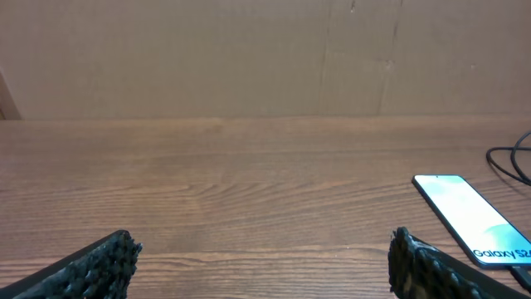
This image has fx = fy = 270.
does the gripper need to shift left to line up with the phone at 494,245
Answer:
No.
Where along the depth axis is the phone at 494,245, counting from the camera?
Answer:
It's about 11.7 inches away.
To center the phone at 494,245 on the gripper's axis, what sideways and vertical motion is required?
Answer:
Move 10.0 inches right and 6.1 inches down.
